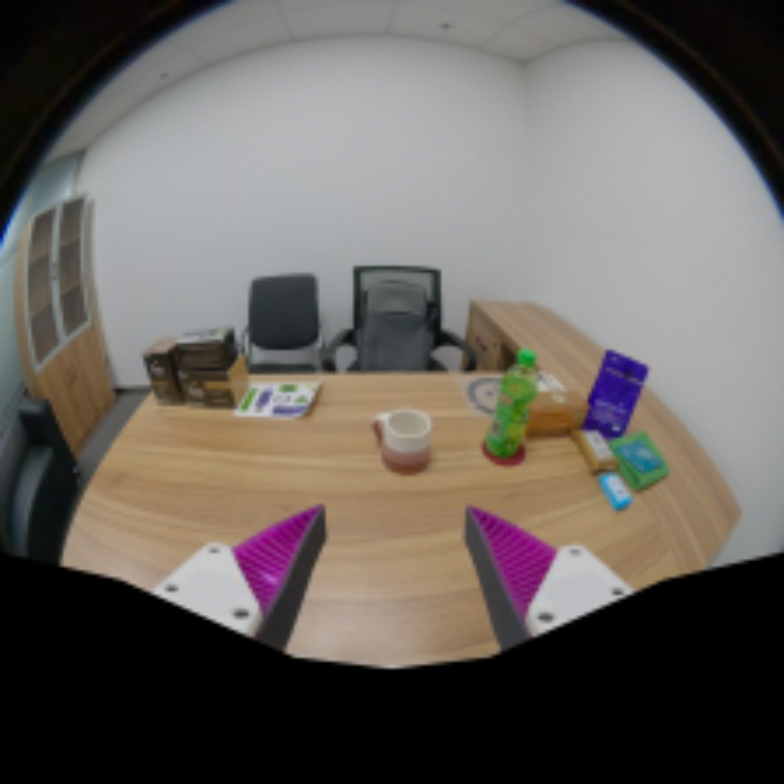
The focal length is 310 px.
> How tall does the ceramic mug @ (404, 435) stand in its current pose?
In this pose, the height of the ceramic mug @ (404, 435) is 7.9 cm.
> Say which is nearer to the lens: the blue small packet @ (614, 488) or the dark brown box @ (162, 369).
When the blue small packet @ (614, 488) and the dark brown box @ (162, 369) are compared by distance to the camera, the closer is the blue small packet.
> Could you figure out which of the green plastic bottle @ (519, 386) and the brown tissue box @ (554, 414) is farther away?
Of the green plastic bottle @ (519, 386) and the brown tissue box @ (554, 414), the one sitting further away is the brown tissue box.
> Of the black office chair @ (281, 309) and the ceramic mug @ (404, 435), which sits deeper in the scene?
Of the black office chair @ (281, 309) and the ceramic mug @ (404, 435), the one with the larger depth is the black office chair.
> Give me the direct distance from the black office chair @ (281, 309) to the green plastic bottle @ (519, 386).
The vector from the black office chair @ (281, 309) to the green plastic bottle @ (519, 386) has a length of 133.9 cm.
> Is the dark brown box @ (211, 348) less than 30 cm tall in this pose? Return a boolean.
True
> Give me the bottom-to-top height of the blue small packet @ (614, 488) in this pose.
As it sits, the blue small packet @ (614, 488) is 2.3 cm tall.
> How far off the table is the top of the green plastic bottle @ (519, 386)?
The top of the green plastic bottle @ (519, 386) is 19.4 cm above the table.
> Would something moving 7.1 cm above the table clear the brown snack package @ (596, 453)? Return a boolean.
True
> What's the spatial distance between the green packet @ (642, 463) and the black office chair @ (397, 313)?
Going straight from the green packet @ (642, 463) to the black office chair @ (397, 313) covers 107.8 cm.
